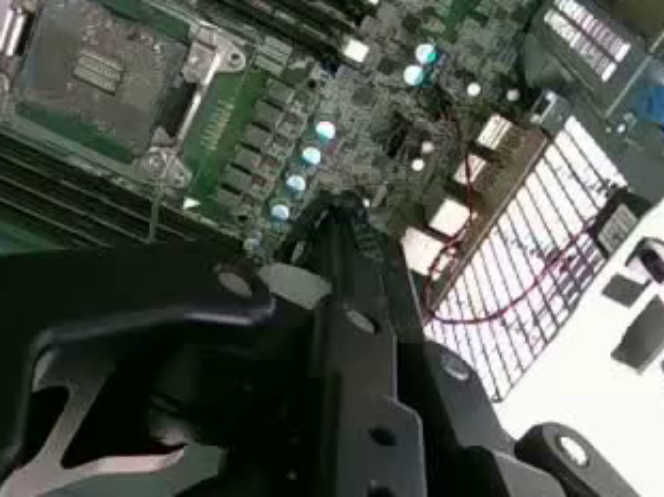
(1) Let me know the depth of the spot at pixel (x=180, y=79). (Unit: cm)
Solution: 34.5
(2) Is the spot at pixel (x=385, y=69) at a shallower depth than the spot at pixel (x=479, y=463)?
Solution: No.
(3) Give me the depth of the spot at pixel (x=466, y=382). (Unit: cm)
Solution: 12.6
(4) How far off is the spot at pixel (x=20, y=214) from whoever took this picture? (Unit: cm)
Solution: 36.8
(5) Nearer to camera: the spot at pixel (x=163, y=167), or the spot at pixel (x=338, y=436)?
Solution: spot at pixel (x=338, y=436)
